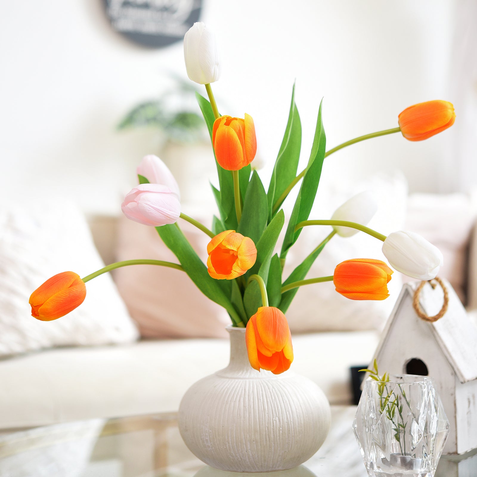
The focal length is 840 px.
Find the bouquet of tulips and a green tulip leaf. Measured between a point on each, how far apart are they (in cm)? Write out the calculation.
Bouquet of tulips: pixel (258, 220), depth ≈ 92.1 cm
Green tulip leaf: pixel (307, 187), depth ≈ 93.8 cm
Difference across the image ≈ 6.6 cm
Depth difference = 93.8 − 92.1 = 1.7 cm
Straight-line distance = √(difference across the image² + depth difference²) = √(6.6² + 1.7²) = 6.8 cm
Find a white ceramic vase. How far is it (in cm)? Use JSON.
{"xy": [252, 416], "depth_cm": 90.2}
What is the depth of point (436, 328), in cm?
99.9
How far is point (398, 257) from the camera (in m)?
0.870
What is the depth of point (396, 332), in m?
1.035
